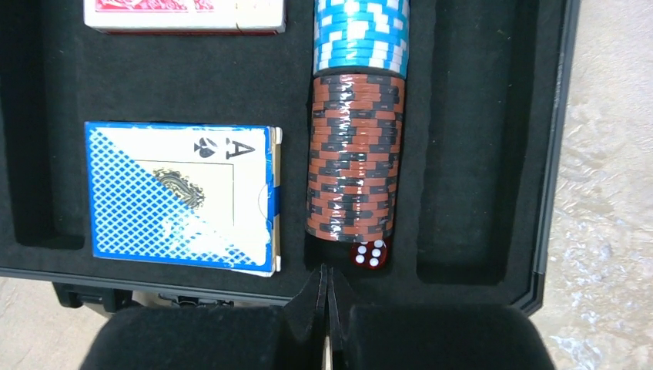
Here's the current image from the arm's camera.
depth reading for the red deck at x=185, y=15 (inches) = 5.6
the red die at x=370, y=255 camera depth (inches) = 6.2
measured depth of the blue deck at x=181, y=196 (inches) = 5.9
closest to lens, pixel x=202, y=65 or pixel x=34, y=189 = pixel x=202, y=65
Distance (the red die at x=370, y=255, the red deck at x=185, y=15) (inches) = 5.3
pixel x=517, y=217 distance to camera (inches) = 5.8
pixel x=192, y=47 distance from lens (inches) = 5.9
